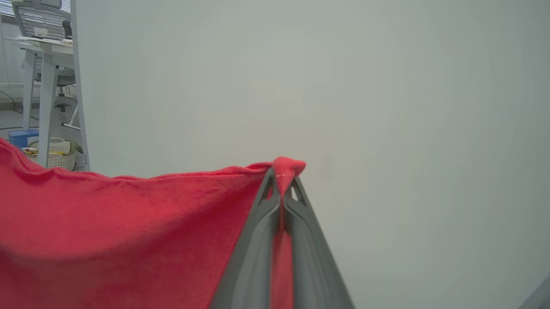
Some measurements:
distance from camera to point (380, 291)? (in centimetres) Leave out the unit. 44.8
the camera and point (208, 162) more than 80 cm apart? No.
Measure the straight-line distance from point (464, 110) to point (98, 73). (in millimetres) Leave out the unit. 832
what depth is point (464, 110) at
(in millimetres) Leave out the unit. 320
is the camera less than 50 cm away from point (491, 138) Yes.
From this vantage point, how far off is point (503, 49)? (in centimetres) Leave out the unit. 28.7
